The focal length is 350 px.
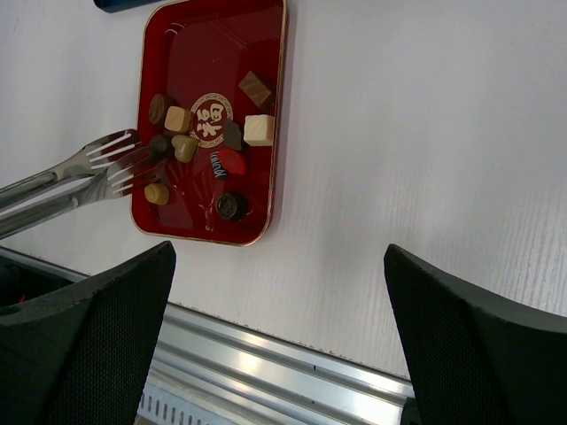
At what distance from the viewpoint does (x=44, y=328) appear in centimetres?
6.9

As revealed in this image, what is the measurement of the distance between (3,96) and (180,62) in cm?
33.9

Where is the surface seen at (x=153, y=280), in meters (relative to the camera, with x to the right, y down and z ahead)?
(-0.048, 0.025, 0.126)

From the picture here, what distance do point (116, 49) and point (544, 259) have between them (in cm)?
47.7

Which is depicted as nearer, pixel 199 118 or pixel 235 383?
pixel 235 383

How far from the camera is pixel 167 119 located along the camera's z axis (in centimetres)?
35.8

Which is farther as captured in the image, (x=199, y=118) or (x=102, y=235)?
(x=102, y=235)

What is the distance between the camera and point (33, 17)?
0.486 meters

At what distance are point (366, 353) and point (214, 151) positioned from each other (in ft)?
0.759

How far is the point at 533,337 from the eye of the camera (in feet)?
0.203

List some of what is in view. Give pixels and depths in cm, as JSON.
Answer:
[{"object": "dark disc", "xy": [230, 206], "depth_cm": 31.9}, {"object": "red rectangular tray", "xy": [196, 54], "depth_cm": 36.1}, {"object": "small tan disc", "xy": [157, 193], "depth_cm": 35.7}, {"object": "cream square", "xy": [259, 130], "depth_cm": 30.9}, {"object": "brown square", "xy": [254, 88], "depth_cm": 31.2}, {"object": "tan square", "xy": [177, 119], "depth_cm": 35.2}]

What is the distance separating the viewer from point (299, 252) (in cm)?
30.7

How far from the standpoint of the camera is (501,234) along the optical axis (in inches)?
9.57

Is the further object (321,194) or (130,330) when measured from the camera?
(321,194)

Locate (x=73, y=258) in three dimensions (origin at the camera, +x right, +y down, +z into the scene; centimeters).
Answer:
(-26.8, 5.9, 43.5)

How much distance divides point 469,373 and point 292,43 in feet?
0.999

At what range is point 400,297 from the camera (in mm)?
132

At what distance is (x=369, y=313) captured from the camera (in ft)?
0.919
